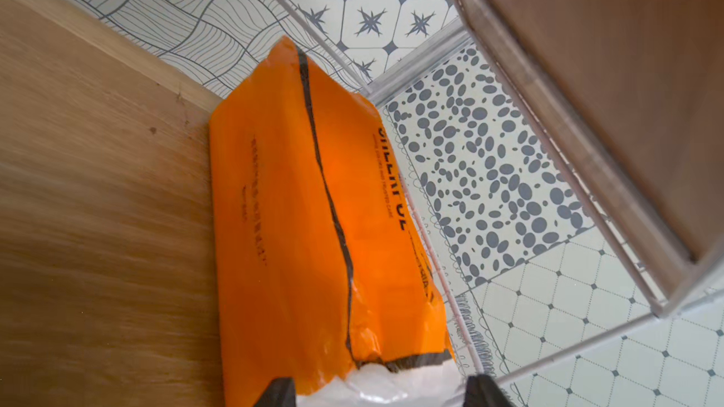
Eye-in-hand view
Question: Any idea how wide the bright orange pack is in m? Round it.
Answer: 0.09

